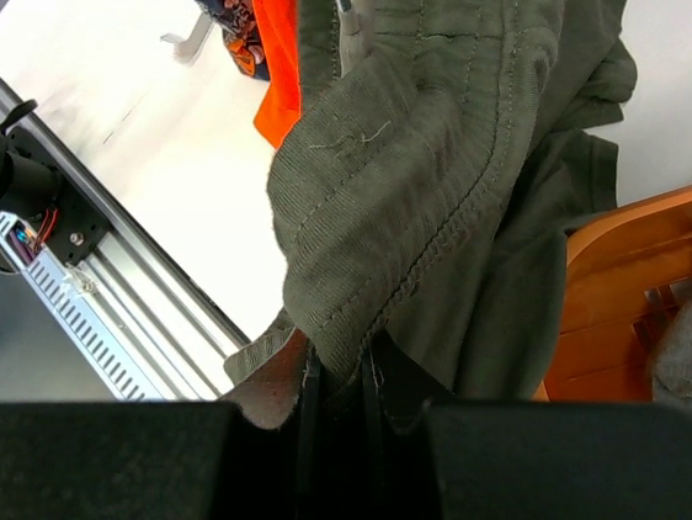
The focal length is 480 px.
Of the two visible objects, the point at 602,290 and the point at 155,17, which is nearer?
the point at 602,290

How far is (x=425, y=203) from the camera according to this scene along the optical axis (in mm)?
116

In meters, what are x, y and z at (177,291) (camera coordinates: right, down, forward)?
(-0.169, 0.032, 0.486)

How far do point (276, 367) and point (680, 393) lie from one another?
261 millimetres

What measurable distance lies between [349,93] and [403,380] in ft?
0.21

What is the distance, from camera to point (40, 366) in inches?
20.44

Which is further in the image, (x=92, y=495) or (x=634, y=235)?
(x=634, y=235)

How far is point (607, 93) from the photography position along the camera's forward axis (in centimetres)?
36.7

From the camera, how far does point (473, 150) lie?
126 millimetres

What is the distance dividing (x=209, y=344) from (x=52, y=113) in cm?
35.7

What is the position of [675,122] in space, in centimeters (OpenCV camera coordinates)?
(26.3, -11.0, 37.9)

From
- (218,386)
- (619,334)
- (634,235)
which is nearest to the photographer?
(634,235)

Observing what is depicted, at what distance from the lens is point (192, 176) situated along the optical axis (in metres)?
0.50

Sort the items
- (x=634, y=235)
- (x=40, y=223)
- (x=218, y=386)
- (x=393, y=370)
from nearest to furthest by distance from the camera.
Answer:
(x=393, y=370) → (x=634, y=235) → (x=218, y=386) → (x=40, y=223)

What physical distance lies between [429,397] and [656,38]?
0.45m

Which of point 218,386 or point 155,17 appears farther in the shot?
point 155,17

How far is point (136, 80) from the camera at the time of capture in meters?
0.55

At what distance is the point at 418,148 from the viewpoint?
111 mm

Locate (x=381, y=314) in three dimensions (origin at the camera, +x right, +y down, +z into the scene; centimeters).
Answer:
(0.8, 1.2, 10.7)

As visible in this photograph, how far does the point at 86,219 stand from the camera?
521mm

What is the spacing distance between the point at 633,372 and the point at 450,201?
297mm

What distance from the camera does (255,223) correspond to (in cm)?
47.2

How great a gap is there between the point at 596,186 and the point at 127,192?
46.0 centimetres
